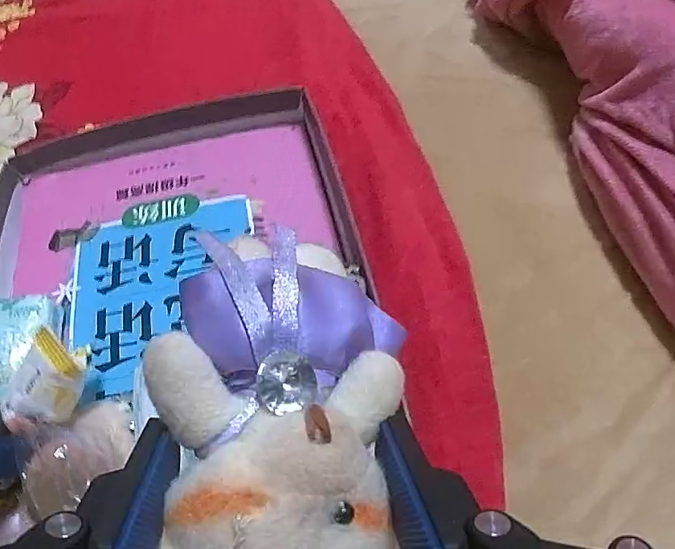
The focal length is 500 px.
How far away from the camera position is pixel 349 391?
0.382 feet

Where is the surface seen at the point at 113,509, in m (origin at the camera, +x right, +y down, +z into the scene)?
(-0.041, 0.044, 0.078)

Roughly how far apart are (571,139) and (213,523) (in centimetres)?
37.6

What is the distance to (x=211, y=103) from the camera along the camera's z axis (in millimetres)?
319

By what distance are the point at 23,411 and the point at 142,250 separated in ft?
0.456

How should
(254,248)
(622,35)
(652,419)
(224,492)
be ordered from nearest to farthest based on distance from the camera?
(224,492) < (254,248) < (652,419) < (622,35)

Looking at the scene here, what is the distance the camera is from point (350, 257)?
26.5cm

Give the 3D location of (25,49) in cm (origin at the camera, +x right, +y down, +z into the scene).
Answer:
(-34.3, -26.4, 43.4)

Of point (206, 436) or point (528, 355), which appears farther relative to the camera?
point (528, 355)

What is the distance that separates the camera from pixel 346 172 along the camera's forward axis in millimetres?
320

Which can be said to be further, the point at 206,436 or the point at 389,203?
the point at 389,203

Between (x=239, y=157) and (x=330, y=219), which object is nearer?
(x=330, y=219)

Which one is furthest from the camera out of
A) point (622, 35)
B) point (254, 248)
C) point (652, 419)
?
point (622, 35)

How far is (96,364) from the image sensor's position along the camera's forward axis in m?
0.243

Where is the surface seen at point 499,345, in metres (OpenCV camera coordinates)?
(0.091, 0.038, 0.263)

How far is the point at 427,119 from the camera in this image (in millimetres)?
373

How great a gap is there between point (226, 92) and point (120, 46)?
156mm

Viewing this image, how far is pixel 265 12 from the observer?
44.7 cm

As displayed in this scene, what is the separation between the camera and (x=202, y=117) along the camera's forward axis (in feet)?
1.066

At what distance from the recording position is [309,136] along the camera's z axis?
1.093ft

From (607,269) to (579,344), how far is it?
0.207 ft

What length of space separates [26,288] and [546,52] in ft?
1.649

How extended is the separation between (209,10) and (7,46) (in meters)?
0.253
